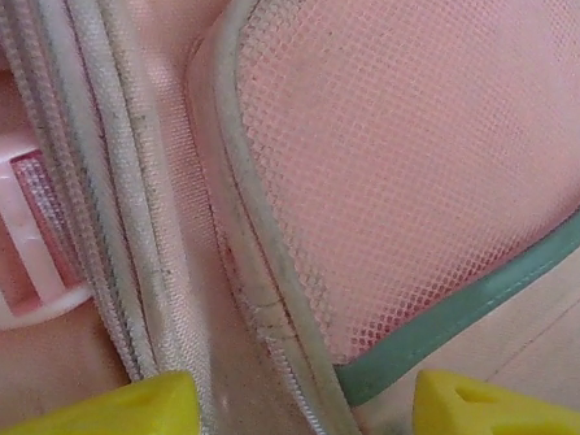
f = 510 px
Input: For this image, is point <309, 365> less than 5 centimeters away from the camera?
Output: nope
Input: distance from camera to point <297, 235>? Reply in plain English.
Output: Around 10.1 centimeters.
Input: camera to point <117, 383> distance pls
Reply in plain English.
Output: 10.7 centimeters or so.
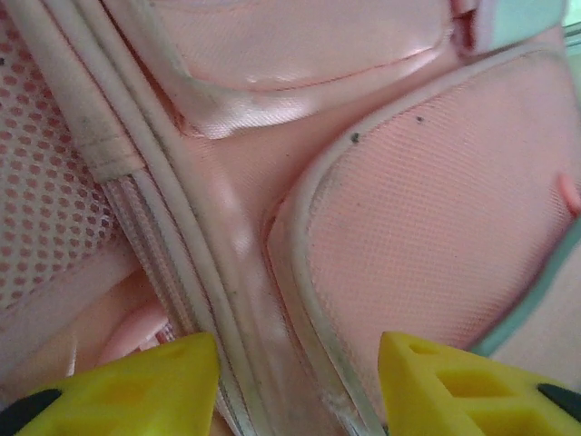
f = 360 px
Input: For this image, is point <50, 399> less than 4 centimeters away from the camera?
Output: nope
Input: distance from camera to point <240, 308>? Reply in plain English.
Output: Around 8.9 centimeters.
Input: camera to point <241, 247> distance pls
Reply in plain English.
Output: 9.3 centimeters or so.
